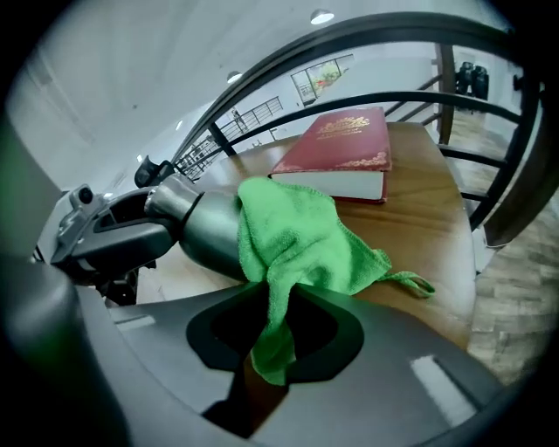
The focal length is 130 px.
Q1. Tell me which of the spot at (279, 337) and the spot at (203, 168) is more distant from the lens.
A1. spot at (203, 168)

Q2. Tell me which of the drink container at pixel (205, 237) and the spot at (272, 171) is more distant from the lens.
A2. spot at (272, 171)

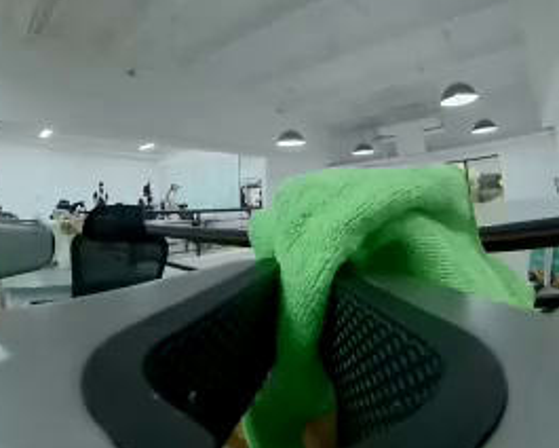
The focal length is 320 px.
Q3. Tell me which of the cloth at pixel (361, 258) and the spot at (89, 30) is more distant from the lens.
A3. spot at (89, 30)

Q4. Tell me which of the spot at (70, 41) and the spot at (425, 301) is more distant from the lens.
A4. spot at (70, 41)

